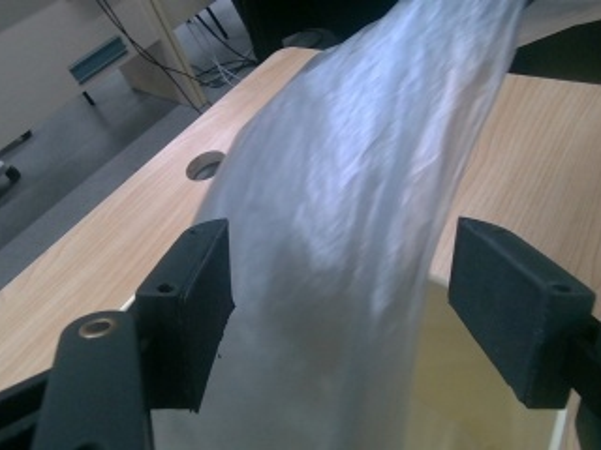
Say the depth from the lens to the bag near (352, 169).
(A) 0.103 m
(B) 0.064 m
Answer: A
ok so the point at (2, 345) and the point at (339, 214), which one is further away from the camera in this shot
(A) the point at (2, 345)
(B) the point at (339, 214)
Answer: A
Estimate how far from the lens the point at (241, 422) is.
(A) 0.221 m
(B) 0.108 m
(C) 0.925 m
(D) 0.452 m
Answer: B
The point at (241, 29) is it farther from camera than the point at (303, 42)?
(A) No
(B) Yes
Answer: B
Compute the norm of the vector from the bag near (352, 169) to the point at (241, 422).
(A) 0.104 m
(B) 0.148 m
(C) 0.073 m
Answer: C
